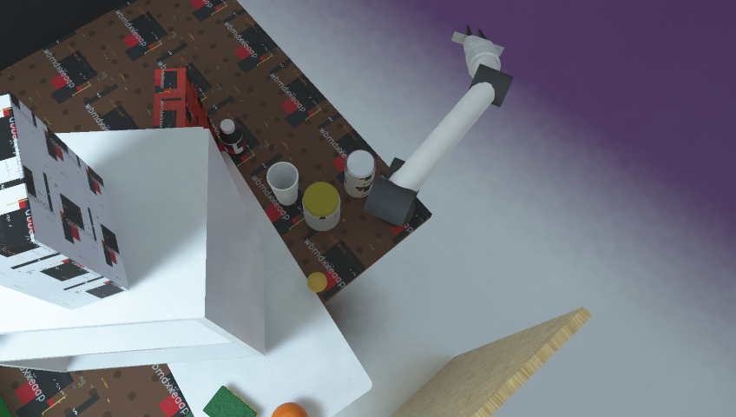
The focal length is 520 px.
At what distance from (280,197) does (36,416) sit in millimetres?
634

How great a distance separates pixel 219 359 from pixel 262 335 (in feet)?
0.340

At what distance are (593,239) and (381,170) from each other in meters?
1.281

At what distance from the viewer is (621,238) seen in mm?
2138

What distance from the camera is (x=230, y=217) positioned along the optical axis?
0.776 metres

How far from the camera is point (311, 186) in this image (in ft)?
3.592

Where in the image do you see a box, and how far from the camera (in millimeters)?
(53, 216), 451 millimeters

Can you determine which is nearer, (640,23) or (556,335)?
(556,335)

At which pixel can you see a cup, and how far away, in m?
[284,180], 1.170 m

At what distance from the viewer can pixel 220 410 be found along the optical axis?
1007mm

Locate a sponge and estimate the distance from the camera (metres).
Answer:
(228, 405), 1.011 metres

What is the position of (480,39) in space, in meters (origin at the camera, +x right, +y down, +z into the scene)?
(0.241, -0.363, 1.119)

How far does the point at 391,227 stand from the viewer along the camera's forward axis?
3.890 ft

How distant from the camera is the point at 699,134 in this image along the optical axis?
2334 millimetres

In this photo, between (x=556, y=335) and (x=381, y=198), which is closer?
(x=381, y=198)

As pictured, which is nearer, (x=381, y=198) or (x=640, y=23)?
(x=381, y=198)

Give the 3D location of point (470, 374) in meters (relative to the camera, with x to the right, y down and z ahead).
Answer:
(0.246, 0.397, 1.244)

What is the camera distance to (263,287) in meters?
1.111

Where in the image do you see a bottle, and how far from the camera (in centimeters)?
[232,138], 115.0 centimeters

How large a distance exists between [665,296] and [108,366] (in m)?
1.980

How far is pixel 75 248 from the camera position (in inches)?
18.71
